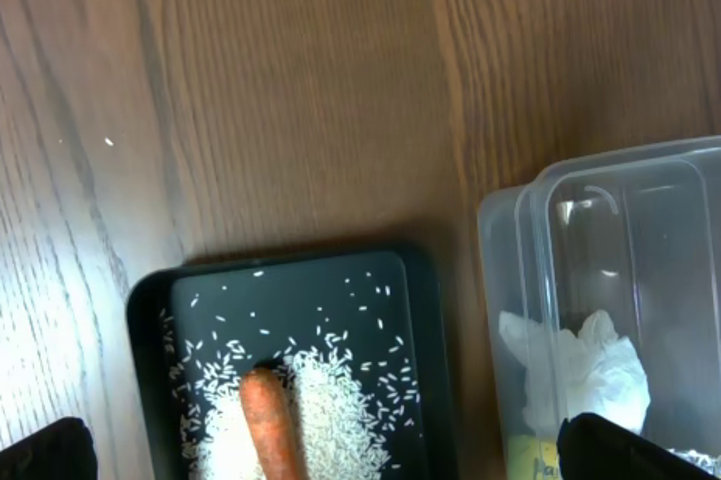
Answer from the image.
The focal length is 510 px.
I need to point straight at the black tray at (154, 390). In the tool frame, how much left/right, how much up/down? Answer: Move 4.3 in to the left and 5.7 in down.
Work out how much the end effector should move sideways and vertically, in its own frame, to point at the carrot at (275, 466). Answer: The sideways and vertical offset from the gripper's axis to the carrot at (275, 466) is 1.2 in to the left and 7.3 in down.
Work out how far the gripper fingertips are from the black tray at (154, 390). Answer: Looks like 10.2 in.
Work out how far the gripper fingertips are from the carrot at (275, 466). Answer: Looks like 9.8 in.
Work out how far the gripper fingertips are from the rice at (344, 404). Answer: Looks like 10.3 in.
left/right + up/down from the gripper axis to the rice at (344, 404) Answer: To line the gripper up with the rice at (344, 404) in its own frame, it should move 0.6 in to the right and 6.6 in down.
